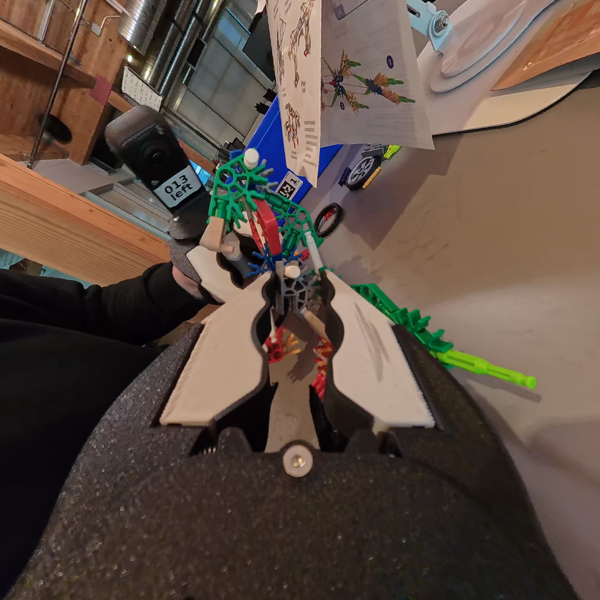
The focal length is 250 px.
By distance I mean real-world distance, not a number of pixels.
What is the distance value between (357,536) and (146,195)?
19.582 feet

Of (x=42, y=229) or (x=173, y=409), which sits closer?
(x=173, y=409)

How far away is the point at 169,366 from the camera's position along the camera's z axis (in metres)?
0.08

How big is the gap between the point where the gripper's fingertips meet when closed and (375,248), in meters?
0.10

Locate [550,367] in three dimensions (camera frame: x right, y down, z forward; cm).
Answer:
(10.1, 2.7, 10.2)

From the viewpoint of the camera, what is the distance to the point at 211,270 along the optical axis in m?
0.21

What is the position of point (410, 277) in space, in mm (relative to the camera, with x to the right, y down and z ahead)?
(78, -16, 178)

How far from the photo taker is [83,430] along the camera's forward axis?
8.91 inches

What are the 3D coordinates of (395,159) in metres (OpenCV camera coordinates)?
(0.098, -0.144, 0.258)

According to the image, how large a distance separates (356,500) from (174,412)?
0.153ft

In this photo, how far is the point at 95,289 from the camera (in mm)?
406

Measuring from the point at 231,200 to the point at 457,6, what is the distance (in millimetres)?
403

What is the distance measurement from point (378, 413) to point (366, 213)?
0.755ft

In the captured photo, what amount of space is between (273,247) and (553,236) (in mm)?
137

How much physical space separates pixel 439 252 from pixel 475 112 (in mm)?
121

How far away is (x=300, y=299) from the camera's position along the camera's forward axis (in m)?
0.14

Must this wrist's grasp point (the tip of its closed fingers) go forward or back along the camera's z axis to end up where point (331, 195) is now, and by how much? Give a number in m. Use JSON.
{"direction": "forward", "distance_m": 0.190}

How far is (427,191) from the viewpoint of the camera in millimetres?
202

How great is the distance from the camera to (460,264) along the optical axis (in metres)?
0.15

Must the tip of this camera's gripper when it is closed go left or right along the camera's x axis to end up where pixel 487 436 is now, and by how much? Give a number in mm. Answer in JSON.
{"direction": "right", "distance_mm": 44}

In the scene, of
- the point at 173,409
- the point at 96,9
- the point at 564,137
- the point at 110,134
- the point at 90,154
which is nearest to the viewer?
the point at 173,409

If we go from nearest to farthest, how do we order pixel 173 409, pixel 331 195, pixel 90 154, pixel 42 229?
pixel 173 409 → pixel 331 195 → pixel 42 229 → pixel 90 154

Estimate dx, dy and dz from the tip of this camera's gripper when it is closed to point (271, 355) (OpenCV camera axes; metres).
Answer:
(-0.018, 0.049, 0.003)

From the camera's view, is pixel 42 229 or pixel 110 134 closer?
pixel 110 134

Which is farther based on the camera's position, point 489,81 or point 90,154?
point 90,154

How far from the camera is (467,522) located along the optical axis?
0.143 ft

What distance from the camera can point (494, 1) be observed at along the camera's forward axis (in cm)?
22.6
